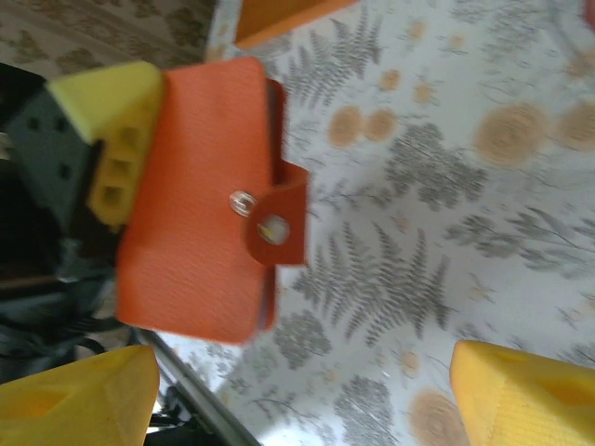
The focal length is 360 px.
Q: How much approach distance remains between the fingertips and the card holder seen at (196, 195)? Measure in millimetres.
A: Approximately 56 mm.
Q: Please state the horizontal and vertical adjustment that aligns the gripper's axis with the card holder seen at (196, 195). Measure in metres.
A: The gripper should go 0.039 m left and 0.024 m up.
